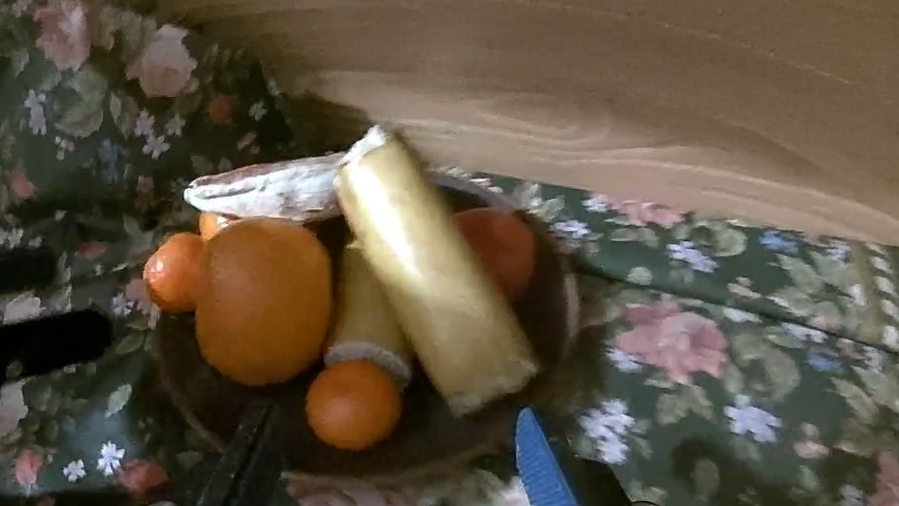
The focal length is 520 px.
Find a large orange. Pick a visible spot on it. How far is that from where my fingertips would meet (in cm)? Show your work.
Where the fingertips would meet: pixel (402, 433), depth ≈ 12.9 cm
Large orange: pixel (263, 300), depth ≈ 17.5 cm
Forward = object depth − fingertip depth = 17.5 − 12.9 = 4.6 cm
Right of the fingertips ≈ -4.8 cm
Down from the fingertips ≈ -3.3 cm
Straight-line distance = √(forward² + right² + down²) = √(4.6² + (-4.8)² + (-3.3)²) = 7.4 cm
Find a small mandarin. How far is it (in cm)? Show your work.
Location: (353, 402)
Opposite edges: (305, 406), (401, 406)
Apparent size = 401 − 305 = 96 px
Real size ≈ 3.4 cm
Depth = focal length × real size / apparent size = 520 × 3.4 / 96 = 18.4 cm
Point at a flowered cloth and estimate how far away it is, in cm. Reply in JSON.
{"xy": [704, 370], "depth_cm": 20.9}
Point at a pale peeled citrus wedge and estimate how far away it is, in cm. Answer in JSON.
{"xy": [267, 191], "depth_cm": 20.8}
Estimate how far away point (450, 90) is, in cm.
30.2
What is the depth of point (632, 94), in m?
0.262
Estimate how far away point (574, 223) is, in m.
0.285
